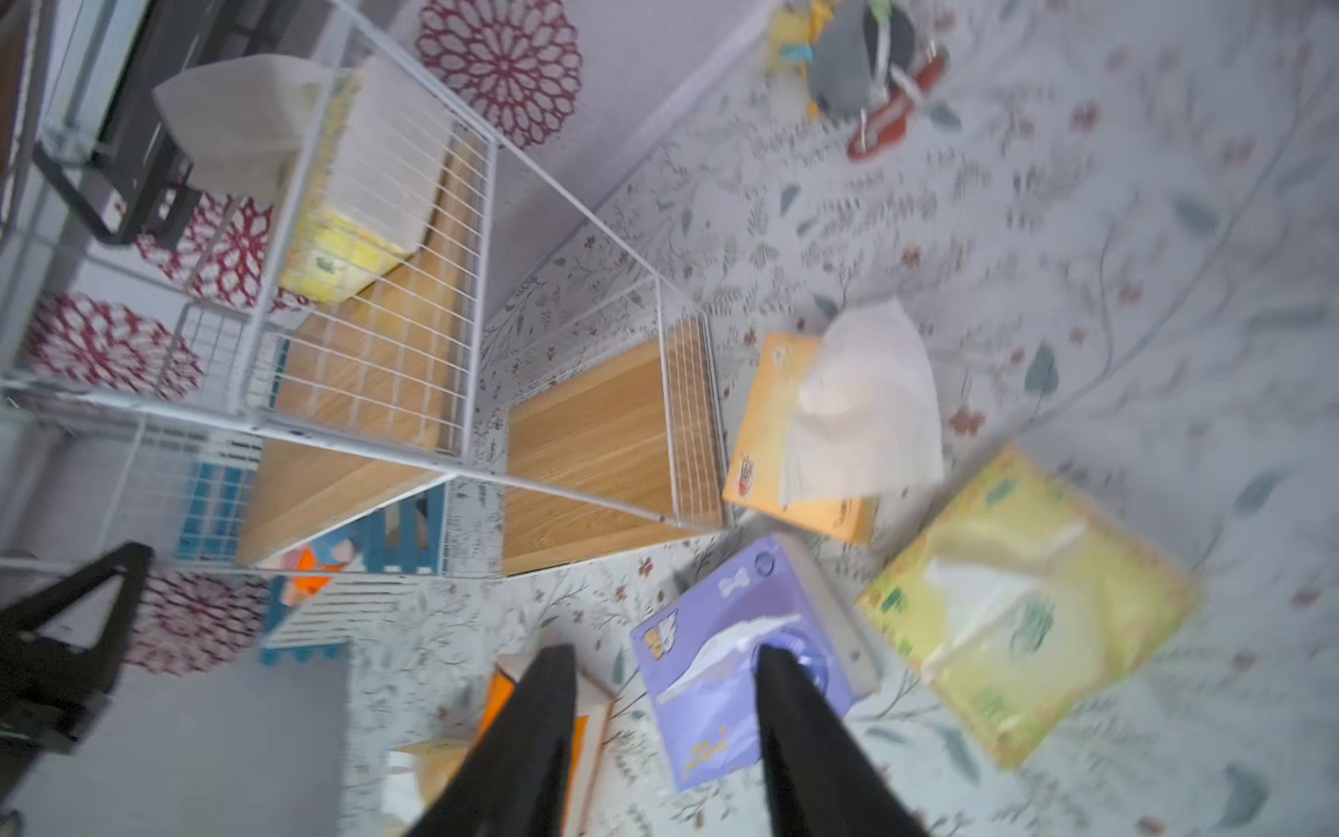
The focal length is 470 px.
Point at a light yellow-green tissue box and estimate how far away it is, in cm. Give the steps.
Location: (1025, 602)
Endpoints: (937, 692), (1110, 519)
Size in pixels = √((1110 - 937)² + (692 - 519)²) = 245 px
True size ≈ 11.7 cm
Depth = focal length × true size / size in pixels = 470 × 11.7 / 245 = 22.4 cm
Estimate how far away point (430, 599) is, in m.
0.60
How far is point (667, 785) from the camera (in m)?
0.37
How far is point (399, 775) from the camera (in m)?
0.42
